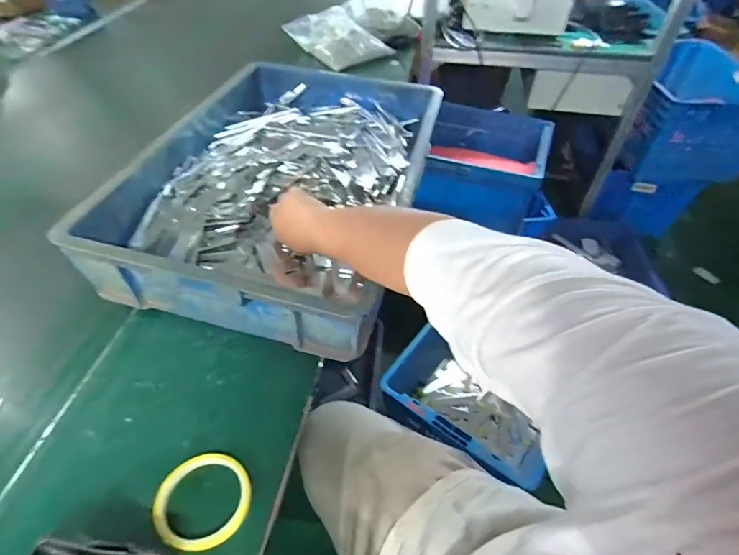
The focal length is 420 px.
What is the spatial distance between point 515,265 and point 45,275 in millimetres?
880

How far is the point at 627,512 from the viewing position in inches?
7.75

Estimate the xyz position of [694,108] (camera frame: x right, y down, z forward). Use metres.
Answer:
(1.034, -0.537, 1.324)

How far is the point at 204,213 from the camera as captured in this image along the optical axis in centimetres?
67.2

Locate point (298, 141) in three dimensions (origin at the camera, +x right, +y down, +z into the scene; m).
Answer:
(-0.132, -0.253, 0.775)

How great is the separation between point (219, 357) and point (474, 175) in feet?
3.185

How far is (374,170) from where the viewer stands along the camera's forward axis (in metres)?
0.753

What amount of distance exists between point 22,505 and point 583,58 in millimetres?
1716

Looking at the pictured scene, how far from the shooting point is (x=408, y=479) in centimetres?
55.4

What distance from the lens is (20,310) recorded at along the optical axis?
30.22 inches

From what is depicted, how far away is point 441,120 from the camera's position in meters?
1.546

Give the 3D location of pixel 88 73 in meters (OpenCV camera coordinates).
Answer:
(-0.954, -0.691, 1.409)

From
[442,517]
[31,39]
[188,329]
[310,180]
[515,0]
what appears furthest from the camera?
[31,39]

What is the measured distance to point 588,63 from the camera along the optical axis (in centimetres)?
137.5

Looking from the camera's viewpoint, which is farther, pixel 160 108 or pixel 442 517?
pixel 160 108

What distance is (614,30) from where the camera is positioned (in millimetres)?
1575

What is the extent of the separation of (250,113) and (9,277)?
1.775ft

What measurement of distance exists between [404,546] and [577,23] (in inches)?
65.18

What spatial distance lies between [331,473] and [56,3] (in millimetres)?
2165

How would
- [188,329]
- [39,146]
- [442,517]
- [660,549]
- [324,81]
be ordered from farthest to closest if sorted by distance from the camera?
[39,146], [324,81], [188,329], [442,517], [660,549]

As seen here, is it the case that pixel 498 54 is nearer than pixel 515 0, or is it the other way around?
pixel 515 0

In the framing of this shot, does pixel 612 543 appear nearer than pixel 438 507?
Yes

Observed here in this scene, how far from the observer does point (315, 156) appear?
76.3 centimetres
